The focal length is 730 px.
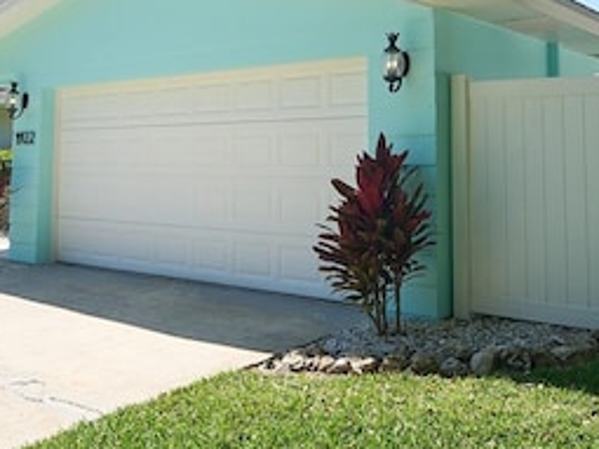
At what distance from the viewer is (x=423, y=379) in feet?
16.3

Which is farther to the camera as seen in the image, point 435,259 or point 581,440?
point 435,259

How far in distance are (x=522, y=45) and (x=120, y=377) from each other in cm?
597

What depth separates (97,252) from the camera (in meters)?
10.5

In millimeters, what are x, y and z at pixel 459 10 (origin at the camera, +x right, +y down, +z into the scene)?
(1485, -1978, 6391)

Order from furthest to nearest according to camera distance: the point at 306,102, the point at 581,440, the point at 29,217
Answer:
1. the point at 29,217
2. the point at 306,102
3. the point at 581,440

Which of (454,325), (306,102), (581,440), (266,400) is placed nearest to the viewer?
(581,440)

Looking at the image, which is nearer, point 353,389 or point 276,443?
point 276,443

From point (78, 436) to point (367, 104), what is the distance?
13.2 feet

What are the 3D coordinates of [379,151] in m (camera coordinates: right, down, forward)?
(0.70, -0.63, 6.11)

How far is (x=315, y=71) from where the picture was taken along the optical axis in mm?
7536

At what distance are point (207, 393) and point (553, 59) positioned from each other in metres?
6.78

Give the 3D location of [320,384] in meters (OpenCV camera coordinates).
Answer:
(0.17, 1.02, 4.98)

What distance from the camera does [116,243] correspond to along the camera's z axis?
1020 cm

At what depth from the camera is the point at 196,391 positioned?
194 inches

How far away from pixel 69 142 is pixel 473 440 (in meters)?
8.40

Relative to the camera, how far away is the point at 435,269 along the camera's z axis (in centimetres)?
653

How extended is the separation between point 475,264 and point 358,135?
175 cm

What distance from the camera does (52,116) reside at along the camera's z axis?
1080cm

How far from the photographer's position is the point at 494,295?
642 centimetres

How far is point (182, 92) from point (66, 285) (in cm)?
265

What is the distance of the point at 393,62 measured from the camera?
645 centimetres
